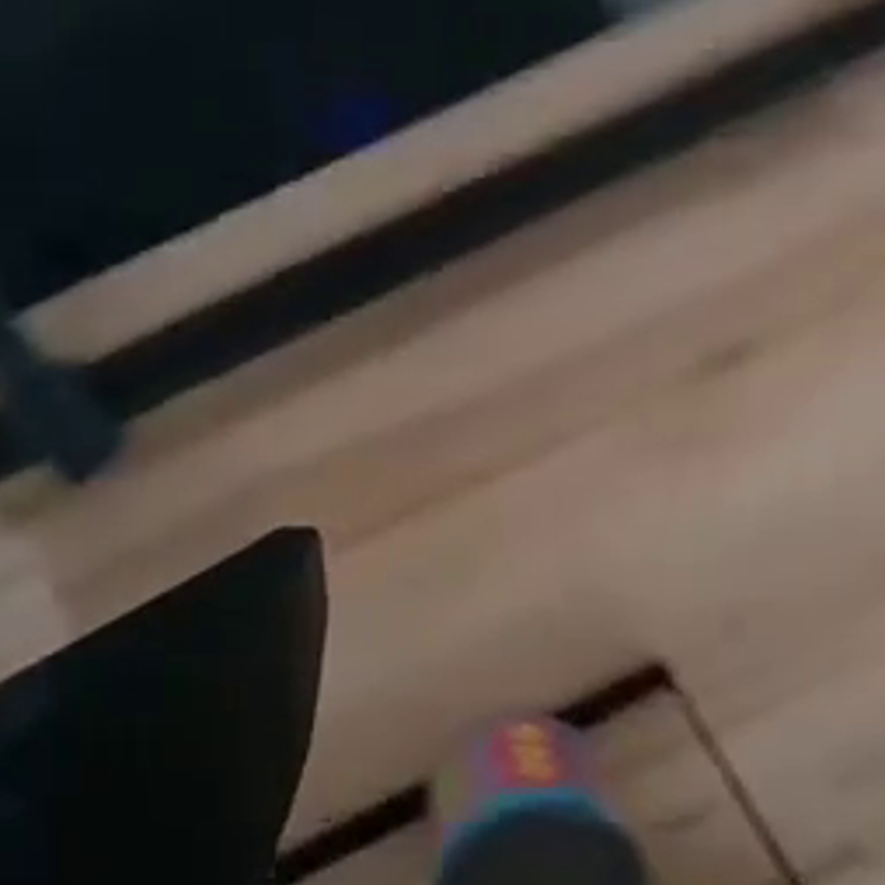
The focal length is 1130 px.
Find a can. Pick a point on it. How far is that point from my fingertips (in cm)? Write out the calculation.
Where the fingertips would meet: at (666, 597), depth ≈ 11.0 cm
Can: at (538, 862), depth ≈ 30.7 cm
Forward = object depth − fingertip depth = 30.7 − 11.0 = 19.7 cm
Right of the fingertips ≈ -1.6 cm
Down from the fingertips ≈ 10.7 cm
Straight-line distance = √(forward² + right² + down²) = √(19.7² + (-1.6)² + 10.7²) = 22.5 cm
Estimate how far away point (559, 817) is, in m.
0.31
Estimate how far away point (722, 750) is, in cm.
37.8
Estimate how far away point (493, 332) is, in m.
0.35
